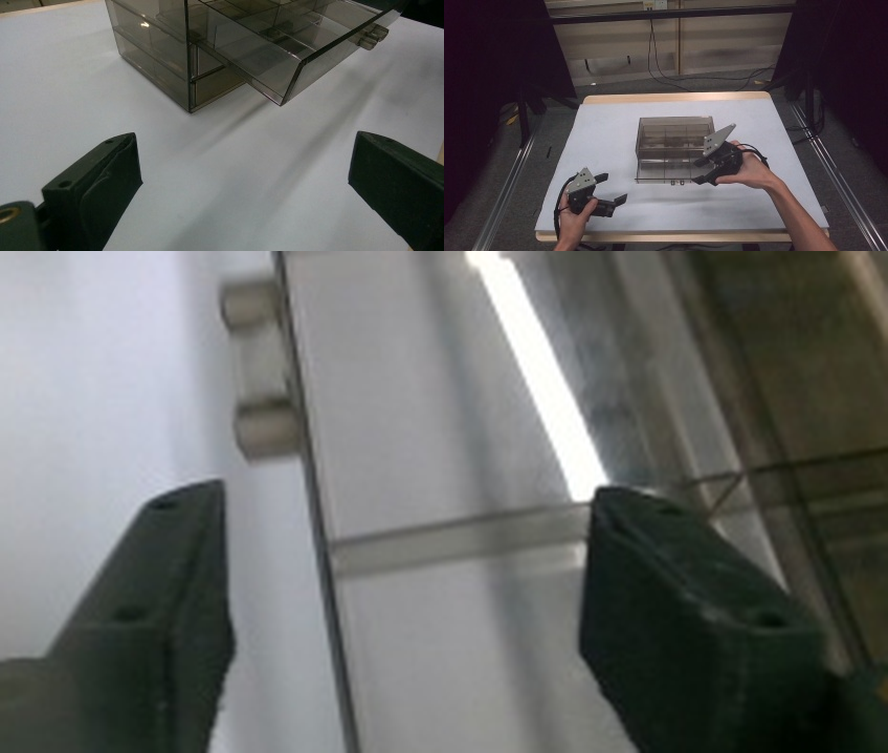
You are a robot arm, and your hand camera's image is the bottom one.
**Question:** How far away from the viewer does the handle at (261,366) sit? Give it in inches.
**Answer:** 9.2 inches.

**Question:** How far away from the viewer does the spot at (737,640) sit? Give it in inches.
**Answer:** 2.9 inches.

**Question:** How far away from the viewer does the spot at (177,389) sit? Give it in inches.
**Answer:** 9.0 inches.

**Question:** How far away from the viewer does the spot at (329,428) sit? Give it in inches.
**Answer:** 9.0 inches.

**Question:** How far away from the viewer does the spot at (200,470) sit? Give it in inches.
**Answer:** 8.6 inches.

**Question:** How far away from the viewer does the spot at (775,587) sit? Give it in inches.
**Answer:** 3.2 inches.

